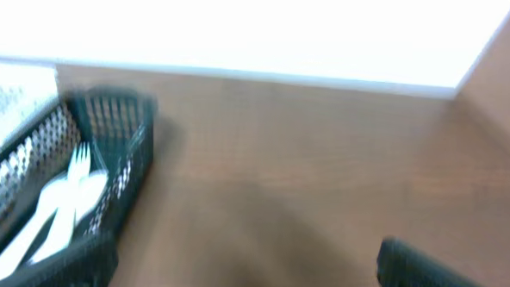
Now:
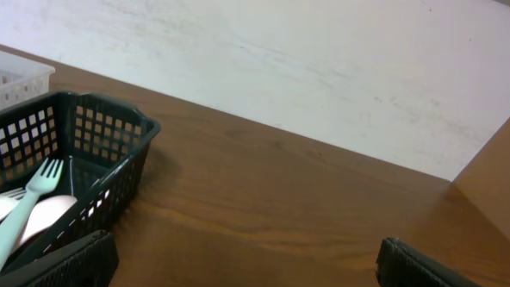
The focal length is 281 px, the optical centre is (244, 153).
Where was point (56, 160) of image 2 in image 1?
[83, 147]
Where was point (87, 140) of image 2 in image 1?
[101, 125]
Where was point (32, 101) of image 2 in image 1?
[49, 105]
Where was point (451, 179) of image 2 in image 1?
[453, 89]
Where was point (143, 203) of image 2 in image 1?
[161, 169]
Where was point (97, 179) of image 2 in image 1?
[119, 158]
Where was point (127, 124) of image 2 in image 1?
[130, 106]
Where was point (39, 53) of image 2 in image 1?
[38, 51]
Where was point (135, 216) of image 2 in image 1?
[156, 181]
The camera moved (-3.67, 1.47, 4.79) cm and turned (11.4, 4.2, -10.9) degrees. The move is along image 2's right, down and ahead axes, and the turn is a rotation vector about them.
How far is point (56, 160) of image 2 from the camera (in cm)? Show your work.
In image 1: (83, 147)
Lens distortion: small
Without the rotation = (83, 147) rotated by (-11.4, -4.2, 10.9) degrees = (52, 170)
Parallax in y = 170 − 160 = 10 px
Pixels from centre = 170 − 153 = 17 px
Depth = (focal length × move down − pixels from centre × move ahead) ÷ parallax = (281 × 1.47 − 17 × 4.79) ÷ 10 = (413.07 − 81.43) ÷ 10 = 331.64 ÷ 10 = 33.2 cm
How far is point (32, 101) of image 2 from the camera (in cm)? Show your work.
In image 1: (49, 105)
Lens distortion: small
Without the rotation = (49, 105) rotated by (-11.4, -4.2, 10.9) degrees = (31, 121)
Parallax in y = 121 − 101 = 20 px
Pixels from centre = 121 − 153 = -32 px
Depth = (focal length × move down − pixels from centre × move ahead) ÷ parallax = (281 × 1.47 − (-32) × 4.79) ÷ 20 = (413.07 − (-153.28)) ÷ 20 = 566.35 ÷ 20 = 28.3 cm
